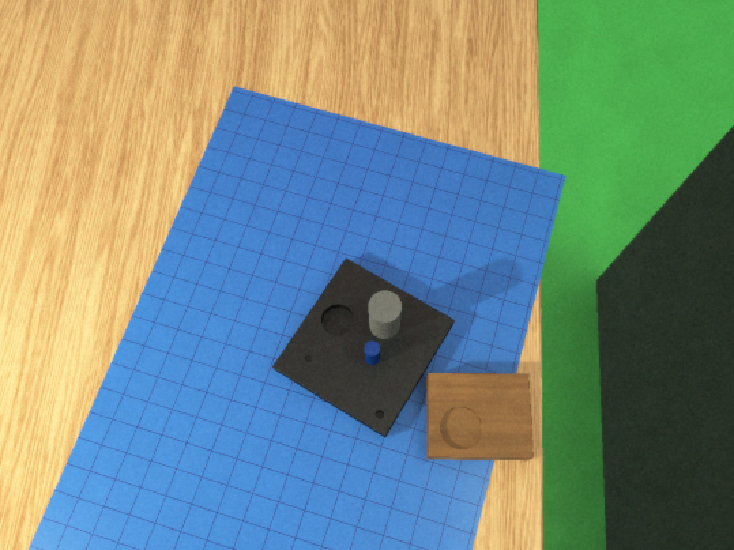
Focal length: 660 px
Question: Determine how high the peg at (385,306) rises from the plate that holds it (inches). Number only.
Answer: 2

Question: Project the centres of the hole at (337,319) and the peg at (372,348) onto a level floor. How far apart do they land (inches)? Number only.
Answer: 2

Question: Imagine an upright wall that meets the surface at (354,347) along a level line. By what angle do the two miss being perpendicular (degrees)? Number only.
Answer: 0

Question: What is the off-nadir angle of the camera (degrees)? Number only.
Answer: 21

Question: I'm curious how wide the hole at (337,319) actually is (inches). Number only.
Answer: 1

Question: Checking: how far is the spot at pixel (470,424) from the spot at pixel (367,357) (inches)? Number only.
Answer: 4

